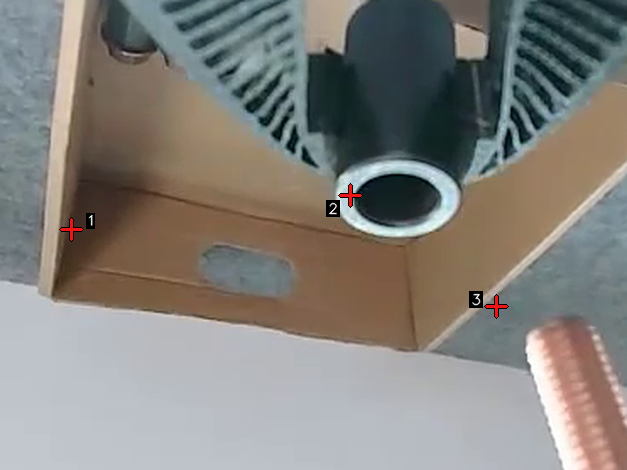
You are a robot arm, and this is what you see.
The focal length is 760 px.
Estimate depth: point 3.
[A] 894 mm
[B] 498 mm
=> [B]
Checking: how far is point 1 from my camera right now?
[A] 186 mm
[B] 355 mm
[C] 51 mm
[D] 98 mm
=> [B]
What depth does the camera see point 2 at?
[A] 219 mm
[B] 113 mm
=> [B]
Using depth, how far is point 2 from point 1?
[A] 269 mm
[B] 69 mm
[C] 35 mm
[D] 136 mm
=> [A]
